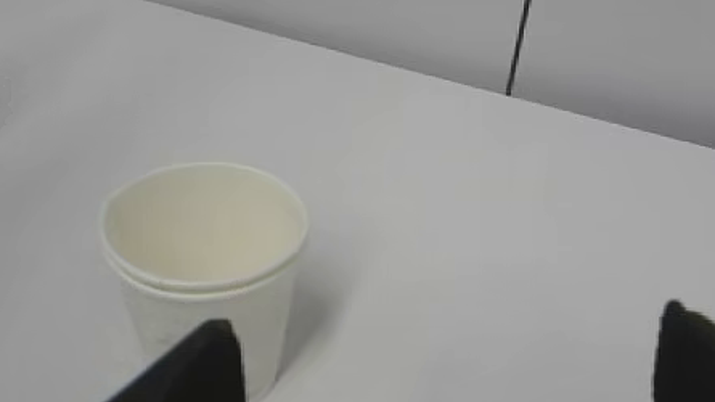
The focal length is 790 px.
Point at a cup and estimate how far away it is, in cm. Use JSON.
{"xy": [203, 238], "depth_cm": 33.8}
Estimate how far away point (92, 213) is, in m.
0.430
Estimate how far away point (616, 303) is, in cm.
43.2
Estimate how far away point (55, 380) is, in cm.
34.0
